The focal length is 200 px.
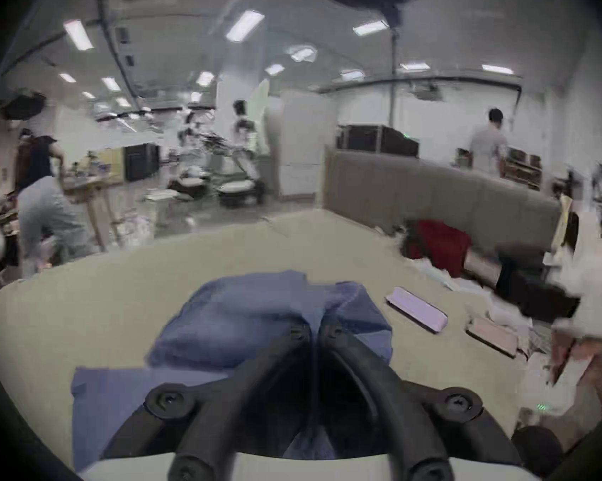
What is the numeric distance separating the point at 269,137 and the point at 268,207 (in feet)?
4.21

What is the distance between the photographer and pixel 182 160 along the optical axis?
110.53 inches

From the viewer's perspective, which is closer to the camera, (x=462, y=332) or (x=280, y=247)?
(x=462, y=332)

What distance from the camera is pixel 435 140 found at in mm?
4758

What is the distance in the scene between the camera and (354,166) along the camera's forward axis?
87.2 cm

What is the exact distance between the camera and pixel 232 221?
2221 millimetres

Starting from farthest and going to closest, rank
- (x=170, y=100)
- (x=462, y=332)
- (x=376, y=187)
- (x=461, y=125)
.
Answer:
(x=170, y=100)
(x=461, y=125)
(x=376, y=187)
(x=462, y=332)

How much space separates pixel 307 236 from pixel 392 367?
583 mm

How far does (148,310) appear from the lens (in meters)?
0.38

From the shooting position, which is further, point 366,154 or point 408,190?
point 366,154

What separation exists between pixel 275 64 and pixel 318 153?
563.3 cm

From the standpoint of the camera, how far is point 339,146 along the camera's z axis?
425.8cm

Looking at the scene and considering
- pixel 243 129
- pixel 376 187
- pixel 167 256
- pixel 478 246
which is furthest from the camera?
pixel 243 129

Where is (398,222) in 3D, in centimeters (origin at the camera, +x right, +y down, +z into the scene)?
(39.3, -7.4, 75.2)

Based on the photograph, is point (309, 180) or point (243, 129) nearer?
point (243, 129)

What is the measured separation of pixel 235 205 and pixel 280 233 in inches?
80.87

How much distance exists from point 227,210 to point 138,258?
6.910ft

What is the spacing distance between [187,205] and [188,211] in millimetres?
335

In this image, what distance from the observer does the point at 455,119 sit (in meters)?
4.04

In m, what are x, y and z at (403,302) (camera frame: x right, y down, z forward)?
(0.255, 0.157, 0.448)

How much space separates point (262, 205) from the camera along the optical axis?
2.84 m

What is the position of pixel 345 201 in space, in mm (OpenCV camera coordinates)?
(219, -194, 965)

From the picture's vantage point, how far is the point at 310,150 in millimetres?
2966
